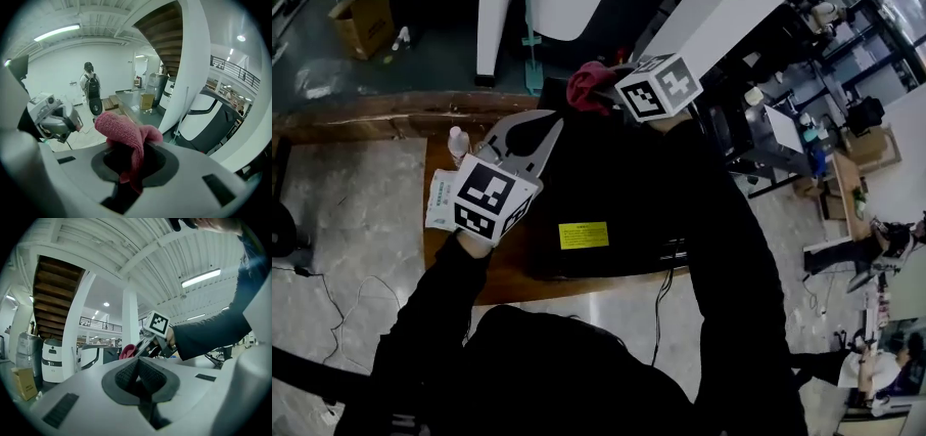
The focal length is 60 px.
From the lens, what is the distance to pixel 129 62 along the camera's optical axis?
2.806 metres

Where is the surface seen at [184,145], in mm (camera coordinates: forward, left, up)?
(907, -907, -702)

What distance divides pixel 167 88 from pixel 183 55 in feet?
3.406

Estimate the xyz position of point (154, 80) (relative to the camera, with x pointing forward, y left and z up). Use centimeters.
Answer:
(193.8, -61.5, 88.8)

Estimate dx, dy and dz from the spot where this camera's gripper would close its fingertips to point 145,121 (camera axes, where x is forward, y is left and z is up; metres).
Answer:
(1.529, -0.281, -0.296)

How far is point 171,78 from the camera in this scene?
1.399m

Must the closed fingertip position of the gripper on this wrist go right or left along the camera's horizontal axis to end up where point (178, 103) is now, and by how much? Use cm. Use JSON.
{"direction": "right", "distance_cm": 64.7}

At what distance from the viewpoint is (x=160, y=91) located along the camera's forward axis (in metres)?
2.032

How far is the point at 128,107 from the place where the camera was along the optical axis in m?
2.215

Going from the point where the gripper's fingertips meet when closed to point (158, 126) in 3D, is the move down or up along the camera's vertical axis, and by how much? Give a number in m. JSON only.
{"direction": "down", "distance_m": 0.401}

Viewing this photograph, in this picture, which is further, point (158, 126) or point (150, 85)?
point (150, 85)

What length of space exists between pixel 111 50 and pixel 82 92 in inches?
85.82

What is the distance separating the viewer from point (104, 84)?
107.34 inches

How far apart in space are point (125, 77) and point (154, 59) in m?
1.823

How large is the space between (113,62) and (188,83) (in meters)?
2.966

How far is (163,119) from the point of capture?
1.026 metres

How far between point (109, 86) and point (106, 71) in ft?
2.335

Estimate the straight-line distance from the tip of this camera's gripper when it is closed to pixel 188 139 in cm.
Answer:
127.6

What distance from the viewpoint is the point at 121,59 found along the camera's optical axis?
2554 mm

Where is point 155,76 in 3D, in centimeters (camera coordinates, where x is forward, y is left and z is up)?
(186.2, -65.7, 100.5)

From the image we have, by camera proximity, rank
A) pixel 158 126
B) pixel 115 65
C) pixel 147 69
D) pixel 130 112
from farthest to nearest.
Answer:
pixel 147 69, pixel 115 65, pixel 130 112, pixel 158 126

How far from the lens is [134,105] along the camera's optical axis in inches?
91.14

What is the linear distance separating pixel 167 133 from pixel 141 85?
3.486 m

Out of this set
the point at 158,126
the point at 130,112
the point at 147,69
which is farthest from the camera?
the point at 147,69

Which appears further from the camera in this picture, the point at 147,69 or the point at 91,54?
the point at 147,69

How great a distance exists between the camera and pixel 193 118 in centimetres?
79.6

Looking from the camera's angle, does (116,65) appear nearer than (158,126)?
No
